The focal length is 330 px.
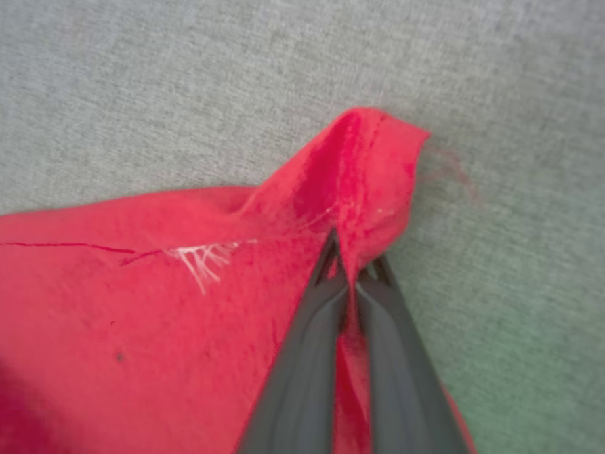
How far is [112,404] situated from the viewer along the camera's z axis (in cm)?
12.5

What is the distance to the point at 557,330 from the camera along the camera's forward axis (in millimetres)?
81

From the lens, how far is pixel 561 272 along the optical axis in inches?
3.11

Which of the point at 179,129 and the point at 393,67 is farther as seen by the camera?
the point at 179,129

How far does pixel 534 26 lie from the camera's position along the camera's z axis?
0.08 m

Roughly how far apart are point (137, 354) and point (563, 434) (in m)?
0.13

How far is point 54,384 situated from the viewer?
133mm

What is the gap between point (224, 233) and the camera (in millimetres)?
100

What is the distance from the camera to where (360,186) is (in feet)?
0.26

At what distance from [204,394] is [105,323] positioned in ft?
0.14

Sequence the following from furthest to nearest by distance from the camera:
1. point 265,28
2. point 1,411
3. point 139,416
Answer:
point 1,411
point 139,416
point 265,28

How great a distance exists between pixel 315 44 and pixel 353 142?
3.4 centimetres

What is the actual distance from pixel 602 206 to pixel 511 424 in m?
0.07

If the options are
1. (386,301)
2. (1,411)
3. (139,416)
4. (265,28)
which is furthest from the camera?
(1,411)

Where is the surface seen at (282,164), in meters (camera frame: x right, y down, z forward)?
(-0.006, -0.019, 0.099)

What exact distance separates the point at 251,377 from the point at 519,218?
0.09 m

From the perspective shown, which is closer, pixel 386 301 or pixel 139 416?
pixel 386 301

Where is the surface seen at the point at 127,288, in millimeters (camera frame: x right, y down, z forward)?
(-57, 20, 116)

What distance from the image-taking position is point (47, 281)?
12.6 cm

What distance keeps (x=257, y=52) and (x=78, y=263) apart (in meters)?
0.09

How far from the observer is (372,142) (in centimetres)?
7.9

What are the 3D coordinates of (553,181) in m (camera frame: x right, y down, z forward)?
(0.065, -0.012, 0.078)

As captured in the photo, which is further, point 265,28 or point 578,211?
point 265,28
